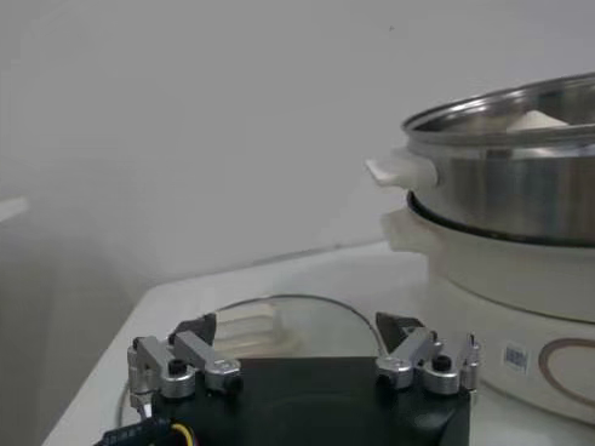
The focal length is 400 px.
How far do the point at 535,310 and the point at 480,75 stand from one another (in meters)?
0.451

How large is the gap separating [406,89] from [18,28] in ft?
1.928

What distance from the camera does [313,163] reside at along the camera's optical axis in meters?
0.649

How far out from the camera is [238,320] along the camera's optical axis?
404 millimetres

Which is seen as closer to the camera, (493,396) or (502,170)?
(502,170)

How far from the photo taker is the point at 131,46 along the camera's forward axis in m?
0.582

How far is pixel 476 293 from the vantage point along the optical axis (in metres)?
0.321

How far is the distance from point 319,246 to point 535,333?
429mm

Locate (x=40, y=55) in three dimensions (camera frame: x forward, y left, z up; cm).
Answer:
(57.9, 38.9, 25.4)

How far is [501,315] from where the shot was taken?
30.4 cm

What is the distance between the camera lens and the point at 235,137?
2.071 ft

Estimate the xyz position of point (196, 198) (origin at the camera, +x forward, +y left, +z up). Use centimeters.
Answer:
(66.1, 16.9, 4.2)

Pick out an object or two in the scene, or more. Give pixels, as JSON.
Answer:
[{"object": "cover", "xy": [285, 318]}]

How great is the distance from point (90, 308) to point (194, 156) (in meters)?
0.356

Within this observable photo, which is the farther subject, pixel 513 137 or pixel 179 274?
pixel 179 274

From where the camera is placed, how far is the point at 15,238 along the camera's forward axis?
0.672 metres

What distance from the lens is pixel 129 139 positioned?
0.626 metres

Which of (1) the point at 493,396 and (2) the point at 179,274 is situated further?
(2) the point at 179,274
